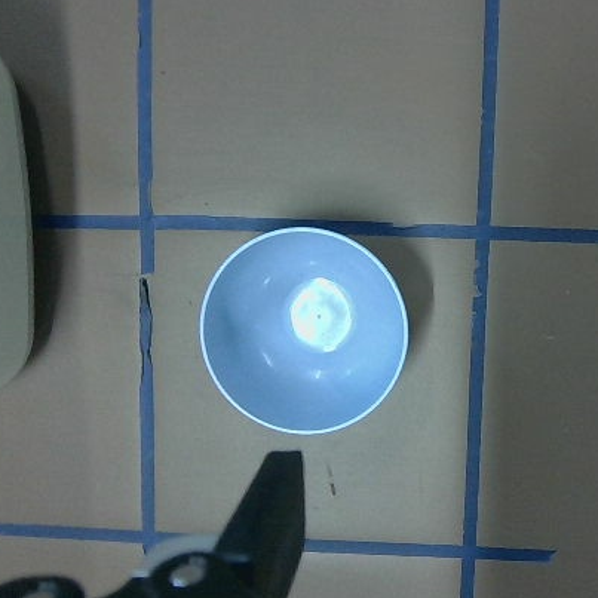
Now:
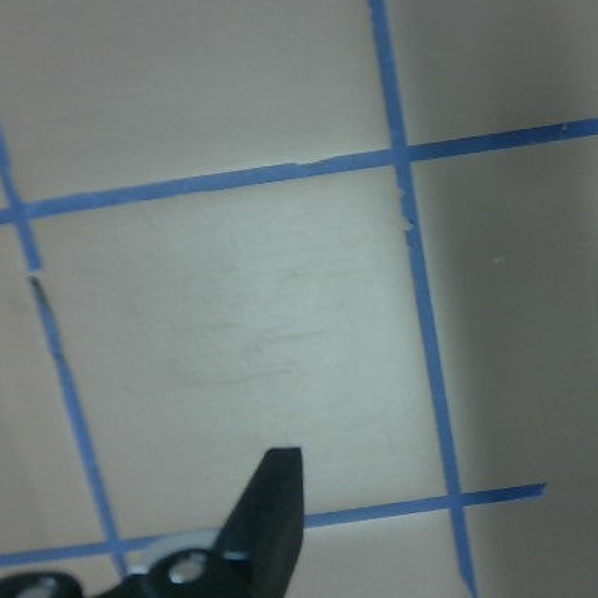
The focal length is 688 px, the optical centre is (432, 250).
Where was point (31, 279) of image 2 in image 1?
[142, 280]
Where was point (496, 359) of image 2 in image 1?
[531, 427]
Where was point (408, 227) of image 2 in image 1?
[477, 295]
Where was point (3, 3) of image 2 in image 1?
[179, 48]
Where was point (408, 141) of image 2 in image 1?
[492, 222]
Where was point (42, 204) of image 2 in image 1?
[168, 218]
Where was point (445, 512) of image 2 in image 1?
[457, 561]
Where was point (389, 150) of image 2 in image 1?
[474, 226]
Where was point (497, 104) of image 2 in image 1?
[572, 204]
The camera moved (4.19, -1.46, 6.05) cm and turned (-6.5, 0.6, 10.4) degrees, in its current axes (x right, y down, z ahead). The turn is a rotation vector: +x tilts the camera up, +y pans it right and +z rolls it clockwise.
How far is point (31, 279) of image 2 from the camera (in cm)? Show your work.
In image 1: (142, 280)
Lens distortion: small
With the camera's turn undone = (142, 280) rotated by (6.5, -0.6, -10.4) degrees = (137, 255)
Parallax in x = 137 - 31 = 106 px
Pixels from centre = 137 - 432 = -295 px
Depth = (focal length × move right - pixels from centre × move ahead) / parallax = (688 × 4.19 - (-295) × 6.05) / 106 = (2882.72 - (-1784.75)) / 106 = 4667.47 / 106 = 44.0 cm
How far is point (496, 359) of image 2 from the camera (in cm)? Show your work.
In image 1: (531, 427)
Lens distortion: small
With the camera's turn undone = (531, 427) rotated by (6.5, -0.6, -10.4) degrees = (544, 327)
Parallax in x = 544 - 496 = 48 px
Pixels from centre = 544 - 432 = 112 px
Depth = (focal length × move right - pixels from centre × move ahead) / parallax = (688 × 4.19 - 112 × 6.05) / 48 = (2882.72 - 677.6) / 48 = 2205.12 / 48 = 45.9 cm
